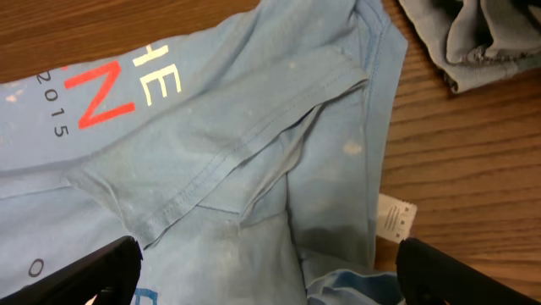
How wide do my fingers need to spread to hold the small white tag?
The true width of the small white tag is 21 mm.

